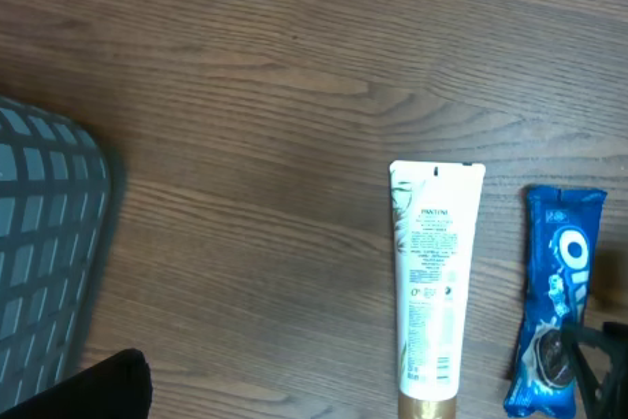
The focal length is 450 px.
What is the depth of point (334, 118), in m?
0.378
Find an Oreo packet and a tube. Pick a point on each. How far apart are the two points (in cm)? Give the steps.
Oreo packet: at (561, 299), depth ≈ 34.2 cm
Tube: at (435, 285), depth ≈ 35.2 cm
Difference across the image ≈ 9.6 cm
Depth difference = 35.2 - 34.2 = 1.0 cm
Straight-line distance = √(difference across the image² + depth difference²) = √(9.6² + 1.0²) = 9.7 cm
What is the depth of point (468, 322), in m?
0.387
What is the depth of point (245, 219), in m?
0.393
